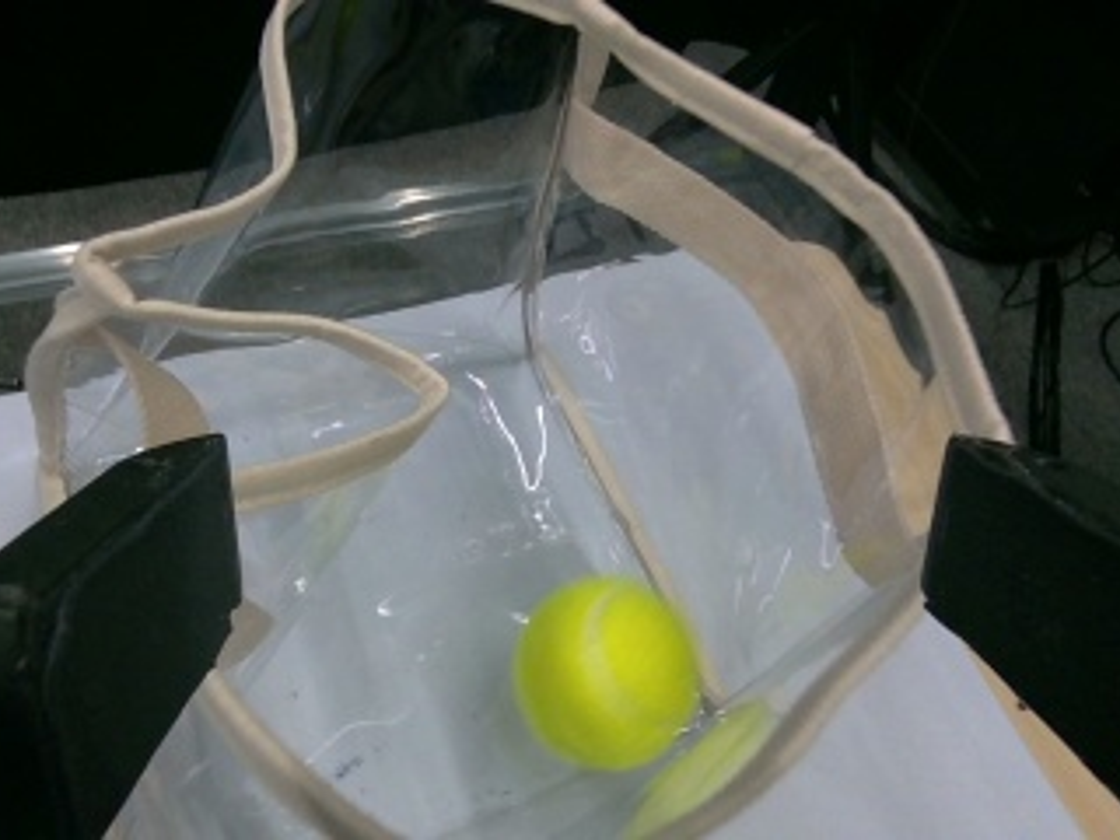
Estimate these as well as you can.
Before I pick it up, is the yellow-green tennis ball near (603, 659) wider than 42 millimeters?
yes

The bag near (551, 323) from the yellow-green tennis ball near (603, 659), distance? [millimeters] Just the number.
187

